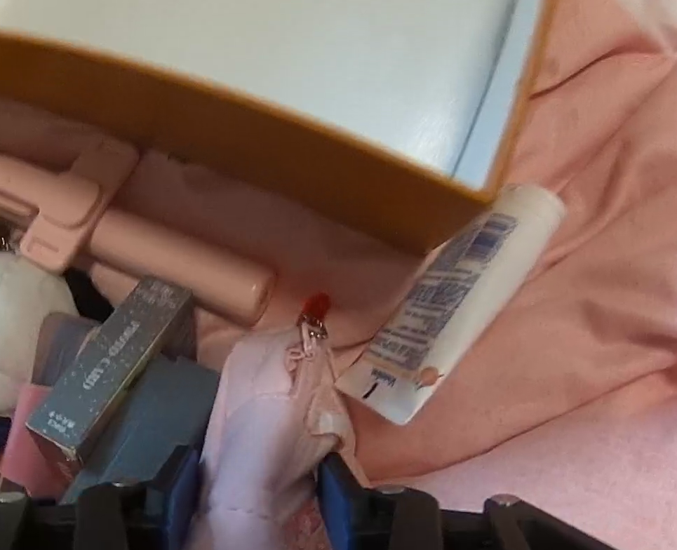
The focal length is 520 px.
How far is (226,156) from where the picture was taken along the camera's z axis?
195 millimetres

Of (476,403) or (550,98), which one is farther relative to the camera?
(550,98)

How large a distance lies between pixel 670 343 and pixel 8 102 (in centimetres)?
33.1

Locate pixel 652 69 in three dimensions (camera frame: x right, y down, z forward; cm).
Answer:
(17.5, -11.6, 23.5)

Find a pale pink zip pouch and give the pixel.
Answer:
(269, 430)

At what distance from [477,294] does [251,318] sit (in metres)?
0.099

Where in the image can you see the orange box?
(199, 100)

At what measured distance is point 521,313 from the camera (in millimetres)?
190

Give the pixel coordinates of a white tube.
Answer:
(466, 290)

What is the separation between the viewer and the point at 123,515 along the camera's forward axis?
0.084 m

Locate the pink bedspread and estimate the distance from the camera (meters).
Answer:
[655, 325], 0.161 meters

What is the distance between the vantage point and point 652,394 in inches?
6.36

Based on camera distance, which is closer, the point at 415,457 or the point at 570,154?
the point at 415,457

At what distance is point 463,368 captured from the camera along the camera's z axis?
19.0 centimetres

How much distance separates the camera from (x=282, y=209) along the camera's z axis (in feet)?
0.789

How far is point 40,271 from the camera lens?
0.706 feet

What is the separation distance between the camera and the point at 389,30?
240 mm

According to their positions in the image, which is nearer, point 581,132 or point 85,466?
point 85,466

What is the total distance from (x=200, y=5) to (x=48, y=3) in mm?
100

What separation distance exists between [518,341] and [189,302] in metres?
0.135

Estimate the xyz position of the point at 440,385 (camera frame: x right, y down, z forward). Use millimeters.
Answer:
(39, 40, 192)
